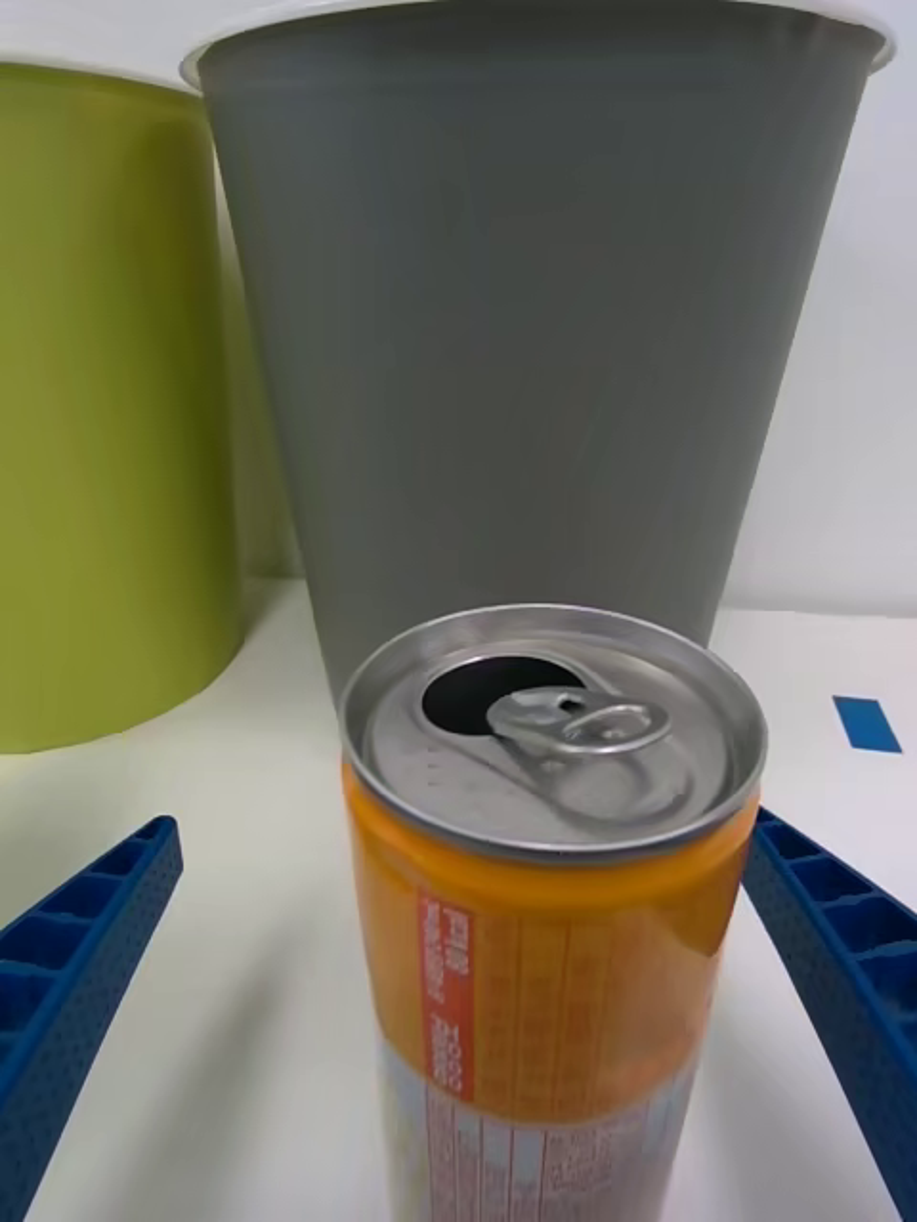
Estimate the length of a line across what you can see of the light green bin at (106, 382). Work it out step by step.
True size ≈ 22.9 cm
Edge pixels: (121, 79), (121, 728)
Size in the image = 728 − 79 = 649 px
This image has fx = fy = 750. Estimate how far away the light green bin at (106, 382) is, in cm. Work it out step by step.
Depth = focal length × true size / size in the image = 750 × 22.9 / 649 = 26.5 cm
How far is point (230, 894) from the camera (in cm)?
23.5
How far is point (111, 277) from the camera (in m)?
0.240
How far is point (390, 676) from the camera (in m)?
0.100
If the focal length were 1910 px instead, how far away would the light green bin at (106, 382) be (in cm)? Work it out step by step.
Depth = focal length × true size / size in the image = 1910 × 22.9 / 649 = 67.4 cm
